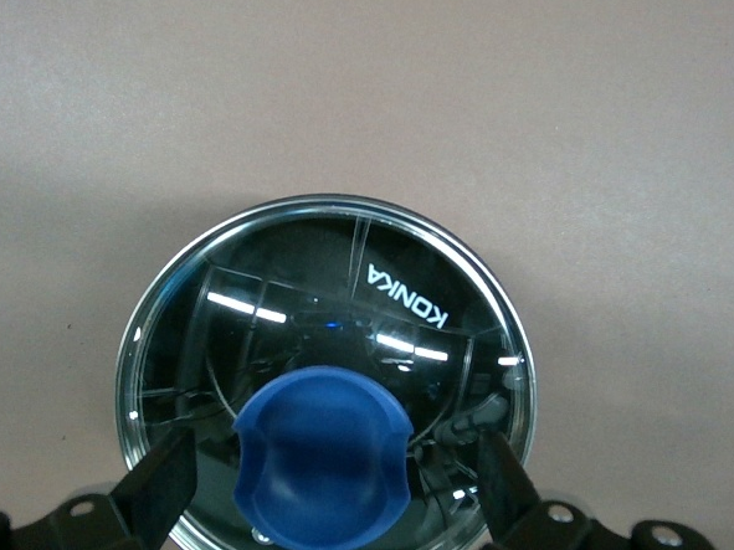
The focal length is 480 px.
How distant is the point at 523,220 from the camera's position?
274 mm

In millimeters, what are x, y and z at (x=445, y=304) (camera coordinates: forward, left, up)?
(188, -31, -12)

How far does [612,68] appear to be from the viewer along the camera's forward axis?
0.873 ft

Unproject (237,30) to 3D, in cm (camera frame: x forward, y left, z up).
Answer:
(25.9, 7.0, 13.2)

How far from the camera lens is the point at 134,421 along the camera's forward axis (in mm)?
200

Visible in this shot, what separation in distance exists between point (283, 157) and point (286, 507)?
0.601 ft

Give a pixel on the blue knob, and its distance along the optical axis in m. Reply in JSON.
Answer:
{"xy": [323, 459], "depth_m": 0.148}

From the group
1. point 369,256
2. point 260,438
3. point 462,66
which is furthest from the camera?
point 462,66

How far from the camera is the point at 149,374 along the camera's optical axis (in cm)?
20.1

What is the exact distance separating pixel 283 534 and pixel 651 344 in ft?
0.796

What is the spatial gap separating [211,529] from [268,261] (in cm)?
11.8

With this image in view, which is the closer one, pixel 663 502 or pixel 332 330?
pixel 332 330

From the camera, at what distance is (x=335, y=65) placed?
0.262m

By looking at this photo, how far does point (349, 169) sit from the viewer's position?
0.269 m

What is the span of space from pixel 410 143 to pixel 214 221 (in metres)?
0.118

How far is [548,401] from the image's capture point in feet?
0.942

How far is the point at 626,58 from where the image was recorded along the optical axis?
266 mm

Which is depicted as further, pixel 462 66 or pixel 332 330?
pixel 462 66
